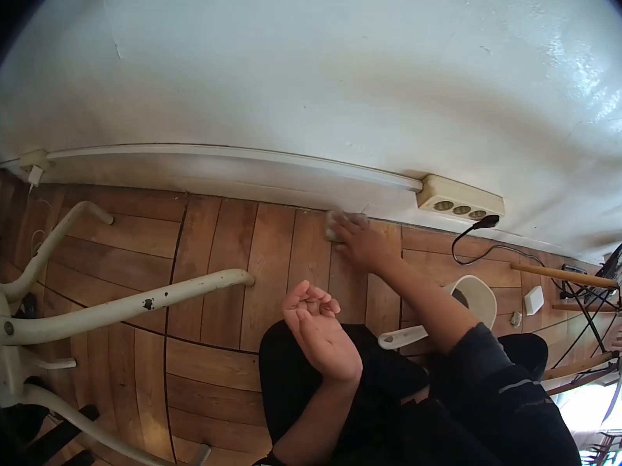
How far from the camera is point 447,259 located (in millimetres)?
528

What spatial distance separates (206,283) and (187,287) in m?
0.03

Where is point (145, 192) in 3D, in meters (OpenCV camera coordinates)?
(-0.388, -0.095, 0.458)

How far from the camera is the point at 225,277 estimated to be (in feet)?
1.02

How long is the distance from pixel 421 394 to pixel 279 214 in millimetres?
475

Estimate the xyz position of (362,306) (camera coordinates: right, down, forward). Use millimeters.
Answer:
(105, 152, 470)

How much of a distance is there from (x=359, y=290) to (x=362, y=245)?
0.10 metres

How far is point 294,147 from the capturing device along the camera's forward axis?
33.7 centimetres

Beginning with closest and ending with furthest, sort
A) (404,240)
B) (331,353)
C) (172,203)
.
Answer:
1. (331,353)
2. (172,203)
3. (404,240)

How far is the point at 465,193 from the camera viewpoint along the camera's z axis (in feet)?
1.13

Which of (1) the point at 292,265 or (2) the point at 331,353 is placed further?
(1) the point at 292,265

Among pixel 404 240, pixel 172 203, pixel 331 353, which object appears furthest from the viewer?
pixel 404 240

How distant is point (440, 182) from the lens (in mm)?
336

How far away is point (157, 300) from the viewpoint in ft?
0.73

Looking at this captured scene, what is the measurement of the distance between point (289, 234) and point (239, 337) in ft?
0.77

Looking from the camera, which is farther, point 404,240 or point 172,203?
point 404,240

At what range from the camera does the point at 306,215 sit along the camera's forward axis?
0.52m

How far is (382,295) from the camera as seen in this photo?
0.49 metres

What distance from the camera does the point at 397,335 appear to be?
1.225 ft

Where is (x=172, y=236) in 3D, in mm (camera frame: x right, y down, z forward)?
(-300, 6, 456)

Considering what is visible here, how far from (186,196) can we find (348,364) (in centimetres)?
46.8

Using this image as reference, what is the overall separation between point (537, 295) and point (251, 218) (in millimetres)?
877
